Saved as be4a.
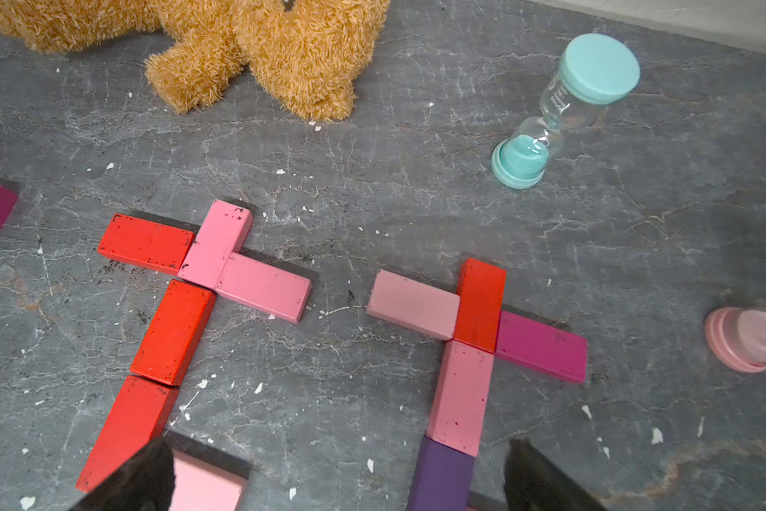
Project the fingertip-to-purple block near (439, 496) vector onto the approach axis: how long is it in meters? 0.056 m more.
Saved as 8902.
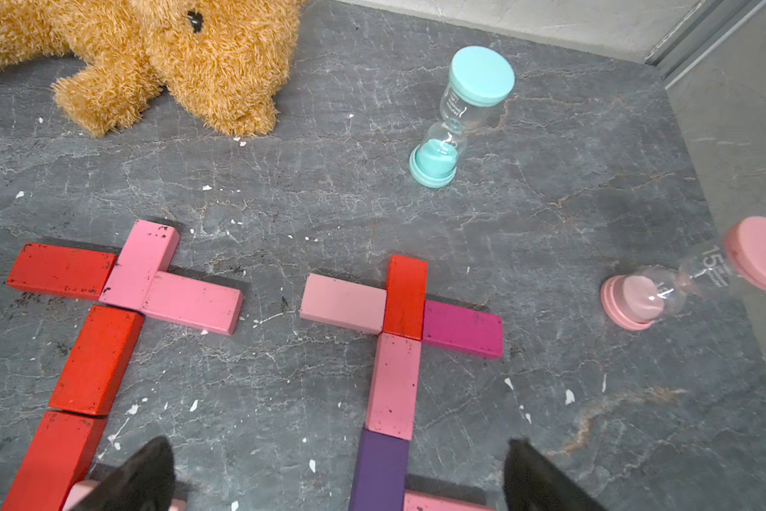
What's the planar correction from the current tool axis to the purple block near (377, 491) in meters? I'd say 0.019 m right and 0.117 m down.
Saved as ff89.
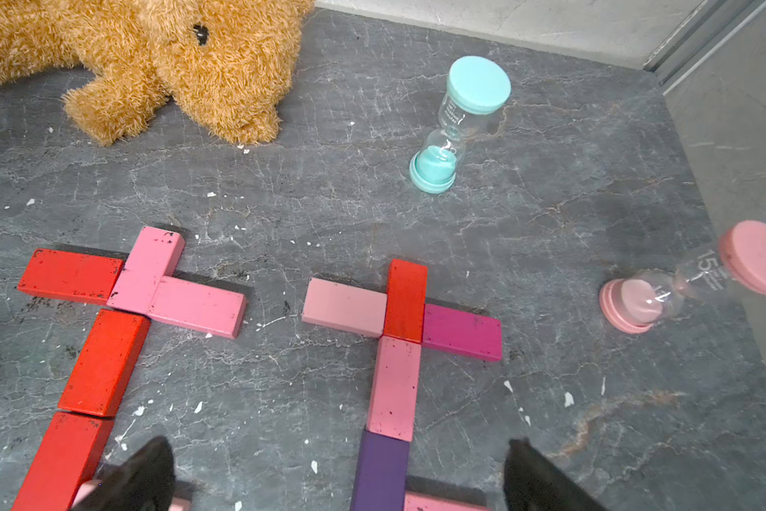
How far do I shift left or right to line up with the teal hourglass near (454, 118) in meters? 0.078 m right.
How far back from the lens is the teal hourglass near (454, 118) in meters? Its depth is about 0.245 m.
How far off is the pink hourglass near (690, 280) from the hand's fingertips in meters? 0.269 m in a straight line.
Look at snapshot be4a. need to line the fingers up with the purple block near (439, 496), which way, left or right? That's right.
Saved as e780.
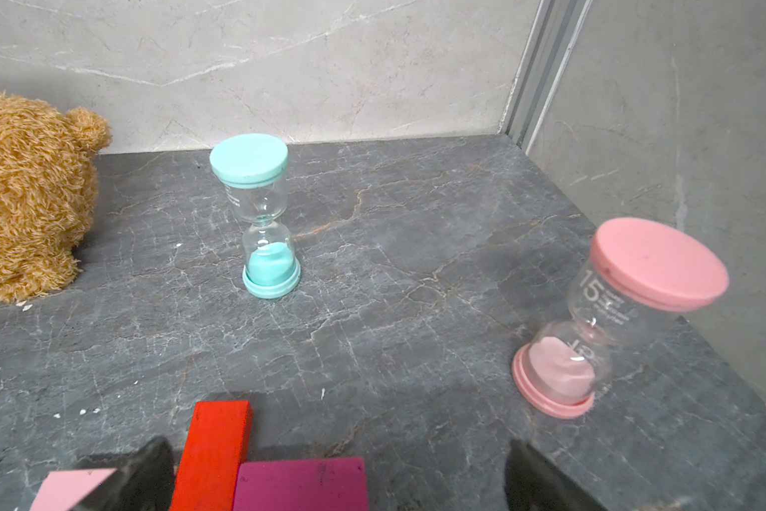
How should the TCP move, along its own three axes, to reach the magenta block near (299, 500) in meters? The fingertips need to go 0.020 m left, 0.068 m down and 0.028 m forward.
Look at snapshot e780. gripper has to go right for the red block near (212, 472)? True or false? false
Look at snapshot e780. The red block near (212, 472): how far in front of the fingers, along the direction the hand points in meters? Looks like 0.037 m.
